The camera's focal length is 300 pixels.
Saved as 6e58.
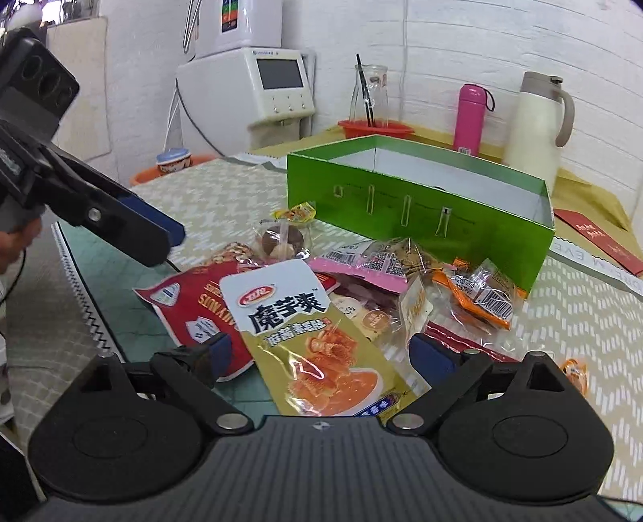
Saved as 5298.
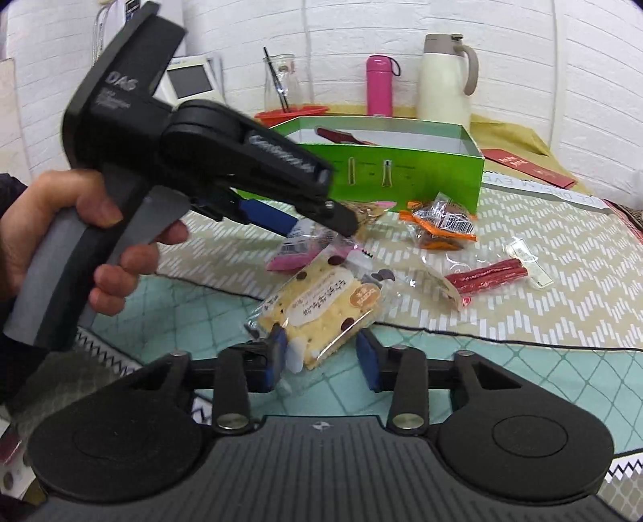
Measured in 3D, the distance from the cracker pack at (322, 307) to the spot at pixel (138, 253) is 9.9cm.
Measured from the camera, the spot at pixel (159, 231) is 14.1cm away.
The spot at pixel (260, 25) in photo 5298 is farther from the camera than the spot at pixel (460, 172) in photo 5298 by 39.8cm.
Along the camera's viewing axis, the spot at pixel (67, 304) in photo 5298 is 10.6cm out.
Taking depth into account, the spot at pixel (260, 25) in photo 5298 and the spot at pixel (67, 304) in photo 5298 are 88.7cm apart.
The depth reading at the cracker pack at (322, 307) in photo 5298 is 14.8cm.
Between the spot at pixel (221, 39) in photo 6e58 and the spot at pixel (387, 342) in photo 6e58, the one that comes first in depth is the spot at pixel (387, 342) in photo 6e58.
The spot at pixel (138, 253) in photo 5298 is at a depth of 13.2cm.
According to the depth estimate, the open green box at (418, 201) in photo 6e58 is 24.7cm from the camera.
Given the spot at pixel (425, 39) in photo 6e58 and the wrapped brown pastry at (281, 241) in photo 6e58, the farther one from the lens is the spot at pixel (425, 39) in photo 6e58.
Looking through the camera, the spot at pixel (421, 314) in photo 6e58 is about 18.6cm away.
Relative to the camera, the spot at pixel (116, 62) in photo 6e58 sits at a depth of 68.1cm.
